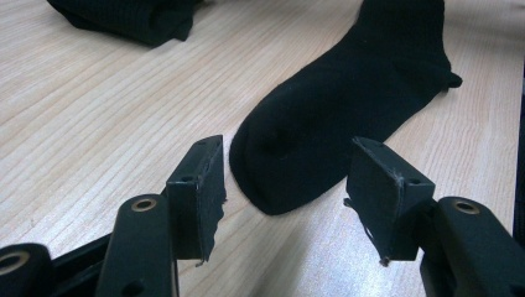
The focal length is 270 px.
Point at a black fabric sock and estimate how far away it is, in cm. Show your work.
Position in the image: (150, 21)
Edge pixels: (71, 22), (192, 22)
Size in pixels = 192 - 71 = 121 px
Actual size ≈ 8.1 cm
Depth = focal length × actual size / size in pixels = 270 × 8.1 / 121 = 18.1 cm
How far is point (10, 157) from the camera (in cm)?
12.7
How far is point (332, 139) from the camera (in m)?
0.15
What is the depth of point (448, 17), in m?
0.27
